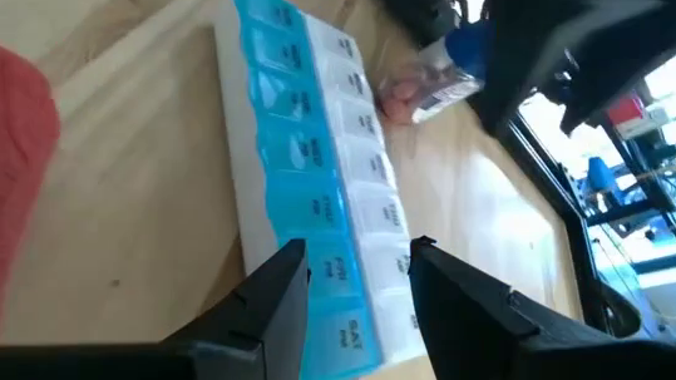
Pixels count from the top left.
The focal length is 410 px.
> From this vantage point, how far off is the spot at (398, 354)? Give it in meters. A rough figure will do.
About 0.17 m.
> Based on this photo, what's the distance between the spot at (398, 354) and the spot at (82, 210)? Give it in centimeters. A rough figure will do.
About 13 cm.
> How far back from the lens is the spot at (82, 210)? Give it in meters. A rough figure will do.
About 0.14 m.
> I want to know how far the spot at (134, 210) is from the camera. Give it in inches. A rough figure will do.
About 6 in.
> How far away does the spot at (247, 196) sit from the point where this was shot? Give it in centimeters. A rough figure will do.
About 17 cm.
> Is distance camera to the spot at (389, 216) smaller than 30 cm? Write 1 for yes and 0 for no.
1
